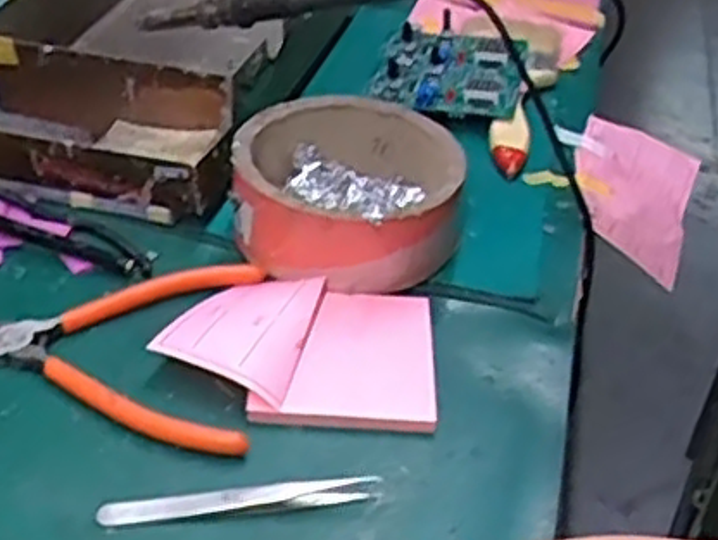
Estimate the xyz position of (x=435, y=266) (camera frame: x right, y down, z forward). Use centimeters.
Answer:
(4.2, -0.2, 52.8)

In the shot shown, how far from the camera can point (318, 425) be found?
443 mm

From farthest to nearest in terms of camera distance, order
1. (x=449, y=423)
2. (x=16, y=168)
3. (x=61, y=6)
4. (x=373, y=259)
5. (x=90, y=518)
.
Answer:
(x=61, y=6), (x=16, y=168), (x=373, y=259), (x=449, y=423), (x=90, y=518)

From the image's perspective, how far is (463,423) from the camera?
0.45 meters

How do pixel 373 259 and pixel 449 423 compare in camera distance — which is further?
pixel 373 259

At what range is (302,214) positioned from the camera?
0.48 meters

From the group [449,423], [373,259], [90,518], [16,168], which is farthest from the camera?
[16,168]

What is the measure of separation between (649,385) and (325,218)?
1.30 m

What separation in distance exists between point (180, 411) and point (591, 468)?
1136mm

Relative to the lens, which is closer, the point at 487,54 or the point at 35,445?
the point at 35,445

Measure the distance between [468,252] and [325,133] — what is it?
0.11 m

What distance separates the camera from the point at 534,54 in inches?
28.08

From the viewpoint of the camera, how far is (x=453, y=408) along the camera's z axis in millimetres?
456

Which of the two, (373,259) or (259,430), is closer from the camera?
(259,430)

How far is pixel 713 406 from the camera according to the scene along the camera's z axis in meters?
1.30

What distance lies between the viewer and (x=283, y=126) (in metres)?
0.56

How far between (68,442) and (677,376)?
1427mm

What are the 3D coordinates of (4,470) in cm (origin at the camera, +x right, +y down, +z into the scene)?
(-14.8, 8.4, 41.3)

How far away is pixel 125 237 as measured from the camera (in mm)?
531

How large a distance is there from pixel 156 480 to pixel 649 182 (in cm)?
41.4

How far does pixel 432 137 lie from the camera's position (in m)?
0.55

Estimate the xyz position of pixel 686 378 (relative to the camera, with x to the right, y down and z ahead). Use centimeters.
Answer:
(57.0, 18.9, 167.9)

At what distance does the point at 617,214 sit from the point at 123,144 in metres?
0.30
